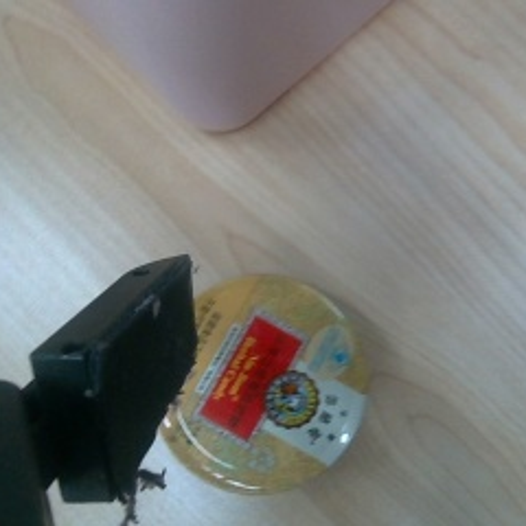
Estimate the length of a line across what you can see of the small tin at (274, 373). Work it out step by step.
Actual span ≈ 6.7 cm
Edge pixels: (243, 491), (299, 284)
Span in pixels = sqrt((299 - 243)^2 + (491 - 284)^2) = 214 px
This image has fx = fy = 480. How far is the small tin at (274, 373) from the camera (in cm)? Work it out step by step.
Depth = focal length * actual span / span in pixels = 480 * 6.7 / 214 = 15.0 cm
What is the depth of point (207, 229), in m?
0.18
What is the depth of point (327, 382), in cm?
15.4
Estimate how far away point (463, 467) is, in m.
0.18
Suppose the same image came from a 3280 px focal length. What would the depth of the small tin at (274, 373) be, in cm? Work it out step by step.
Depth = focal length * actual span / span in pixels = 3280 * 6.7 / 214 = 102.7 cm
